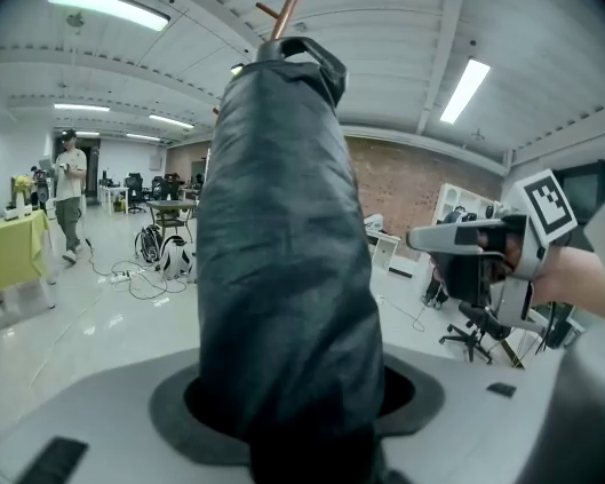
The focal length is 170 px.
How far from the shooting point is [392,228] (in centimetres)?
311.3

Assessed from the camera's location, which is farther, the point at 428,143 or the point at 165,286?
the point at 428,143

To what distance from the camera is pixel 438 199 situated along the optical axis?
2626 mm

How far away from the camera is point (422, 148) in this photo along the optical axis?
8.445ft

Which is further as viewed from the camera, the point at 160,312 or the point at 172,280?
the point at 172,280

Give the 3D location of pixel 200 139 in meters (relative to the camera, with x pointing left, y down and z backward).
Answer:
(2.789, -2.927, -4.057)

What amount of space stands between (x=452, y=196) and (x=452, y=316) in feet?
6.326

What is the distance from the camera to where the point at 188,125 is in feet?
10.929

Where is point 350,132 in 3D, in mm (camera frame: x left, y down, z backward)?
(-883, -2037, -2887)

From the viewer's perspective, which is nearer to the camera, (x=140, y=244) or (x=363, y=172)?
(x=140, y=244)

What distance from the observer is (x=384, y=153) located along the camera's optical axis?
2932mm

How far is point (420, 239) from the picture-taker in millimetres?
171

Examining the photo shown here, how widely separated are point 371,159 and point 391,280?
89.15 inches

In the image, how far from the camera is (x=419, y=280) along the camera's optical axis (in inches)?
105.60

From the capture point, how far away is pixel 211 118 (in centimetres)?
343.4

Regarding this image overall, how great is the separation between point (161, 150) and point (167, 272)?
5346mm

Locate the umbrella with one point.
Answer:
(286,263)

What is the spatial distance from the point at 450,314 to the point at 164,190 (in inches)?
237.50
